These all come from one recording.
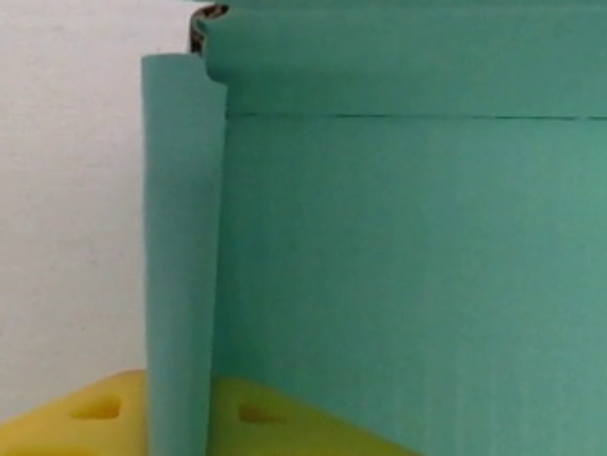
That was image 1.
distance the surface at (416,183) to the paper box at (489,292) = 0.018m
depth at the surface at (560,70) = 0.107m
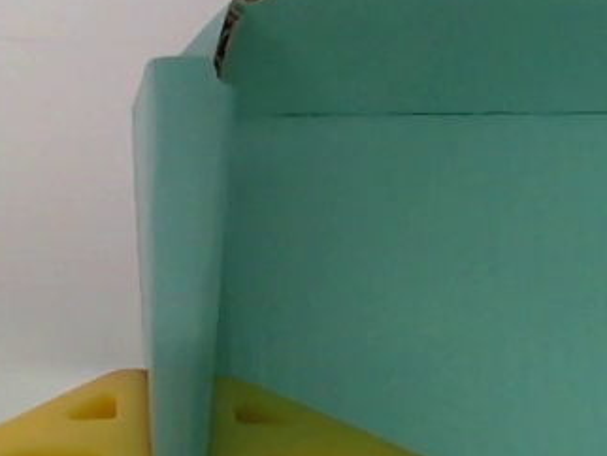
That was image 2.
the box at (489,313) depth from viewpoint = 0.162m
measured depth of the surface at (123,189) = 0.232m
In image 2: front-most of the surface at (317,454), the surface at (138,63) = The surface at (317,454)
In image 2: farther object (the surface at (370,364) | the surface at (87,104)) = The surface at (87,104)
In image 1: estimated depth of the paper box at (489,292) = 0.110m
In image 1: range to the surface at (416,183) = 0.109m
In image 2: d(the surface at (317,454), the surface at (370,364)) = 0.079m
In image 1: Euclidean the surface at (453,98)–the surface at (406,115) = 0.007m
